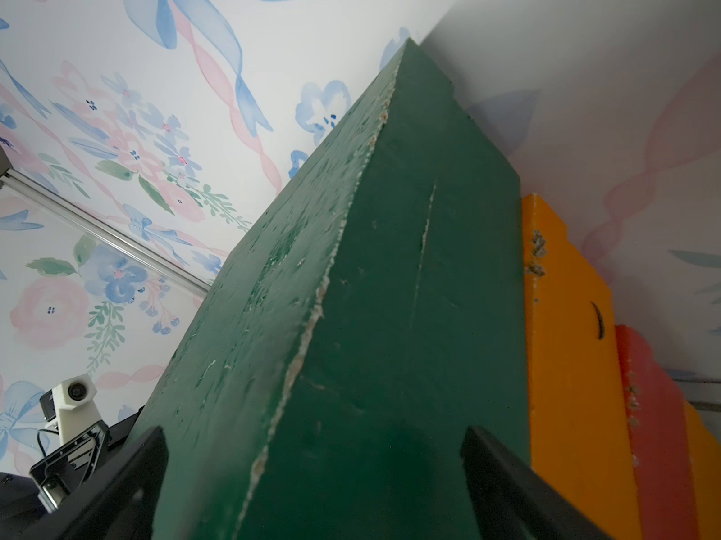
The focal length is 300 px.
How far away does the orange box at x=580, y=439 sit from the point where this was shot in mm? Don't use digits. Answer: one hundred fifty-six millimetres
How far laterally do the gripper fingers have to travel to be aligned with the orange box at x=580, y=439 in mm? Don't use digits. Answer: right by one hundred thirty-two millimetres
